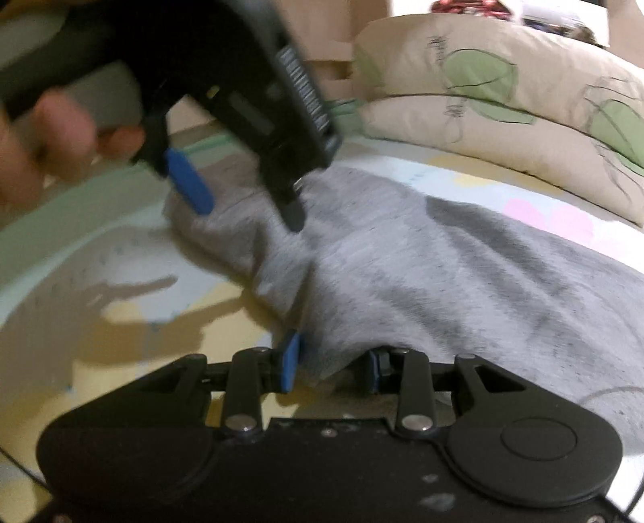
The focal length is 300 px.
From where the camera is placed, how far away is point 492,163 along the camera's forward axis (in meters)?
0.487

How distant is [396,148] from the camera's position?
57.5cm

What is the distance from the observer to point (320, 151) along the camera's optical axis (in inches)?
3.57

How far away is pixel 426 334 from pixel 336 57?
3.549 ft

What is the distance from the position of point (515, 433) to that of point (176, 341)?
188mm

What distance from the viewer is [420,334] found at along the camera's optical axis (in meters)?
0.131

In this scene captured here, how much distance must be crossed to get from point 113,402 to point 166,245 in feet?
0.803

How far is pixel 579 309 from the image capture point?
171 millimetres

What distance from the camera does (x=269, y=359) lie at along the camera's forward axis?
0.095 m

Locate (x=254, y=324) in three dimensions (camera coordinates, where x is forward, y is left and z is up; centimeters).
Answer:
(18.4, 4.8, -3.6)

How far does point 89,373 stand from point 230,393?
0.168m

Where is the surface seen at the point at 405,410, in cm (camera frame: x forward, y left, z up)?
(6.0, -1.7, -3.2)

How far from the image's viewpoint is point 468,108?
1.536 feet

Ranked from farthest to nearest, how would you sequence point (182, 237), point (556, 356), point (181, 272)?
point (182, 237) → point (181, 272) → point (556, 356)

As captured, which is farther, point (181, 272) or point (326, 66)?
point (326, 66)

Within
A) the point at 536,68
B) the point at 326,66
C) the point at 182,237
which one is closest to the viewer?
the point at 182,237

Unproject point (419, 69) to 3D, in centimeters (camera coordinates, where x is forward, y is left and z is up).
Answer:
(48.2, -17.9, 39.8)

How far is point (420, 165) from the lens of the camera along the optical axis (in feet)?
1.564

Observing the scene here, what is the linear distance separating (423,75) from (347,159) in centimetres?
24.8

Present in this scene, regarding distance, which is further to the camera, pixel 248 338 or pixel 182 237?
pixel 182 237

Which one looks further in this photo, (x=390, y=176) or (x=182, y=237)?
(x=390, y=176)

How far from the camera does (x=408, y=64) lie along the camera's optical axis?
19.22 inches

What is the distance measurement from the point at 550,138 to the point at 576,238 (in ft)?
0.740
